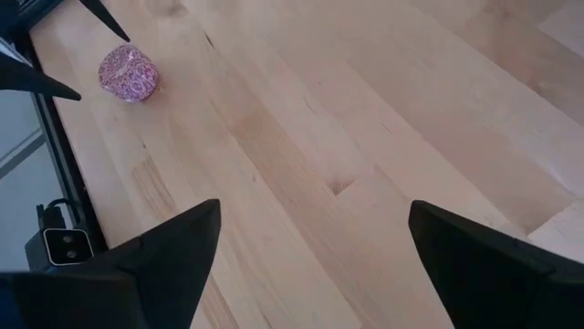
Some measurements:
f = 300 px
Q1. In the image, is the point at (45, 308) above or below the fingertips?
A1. Below

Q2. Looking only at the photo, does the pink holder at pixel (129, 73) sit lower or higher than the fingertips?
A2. Higher

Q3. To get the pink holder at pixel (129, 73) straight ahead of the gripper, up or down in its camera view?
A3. Up

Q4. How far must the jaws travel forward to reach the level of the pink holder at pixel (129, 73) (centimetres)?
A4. 25.6 centimetres

